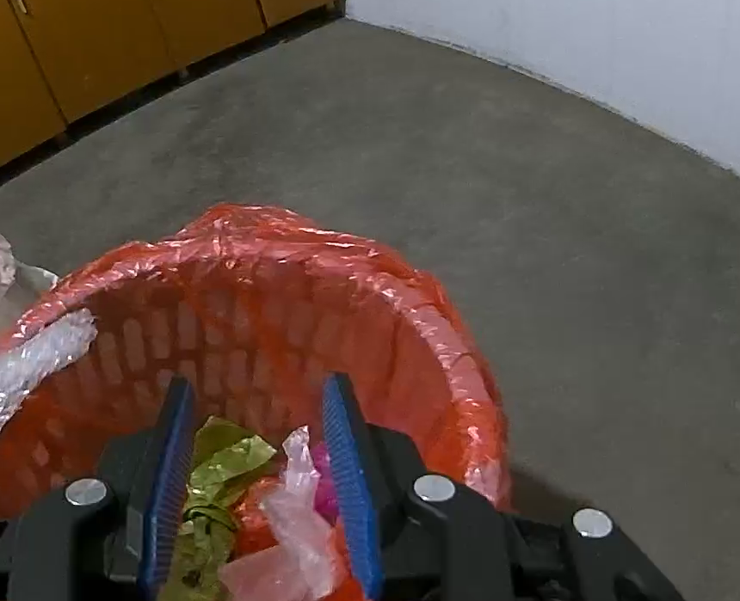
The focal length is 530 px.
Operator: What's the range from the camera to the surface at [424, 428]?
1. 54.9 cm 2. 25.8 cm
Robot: 2.
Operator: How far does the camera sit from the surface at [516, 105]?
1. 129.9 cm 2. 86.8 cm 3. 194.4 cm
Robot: 1.
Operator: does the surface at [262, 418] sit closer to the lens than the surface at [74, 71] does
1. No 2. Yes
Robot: 2.
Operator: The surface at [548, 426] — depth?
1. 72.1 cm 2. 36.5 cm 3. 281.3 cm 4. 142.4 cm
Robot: 1.
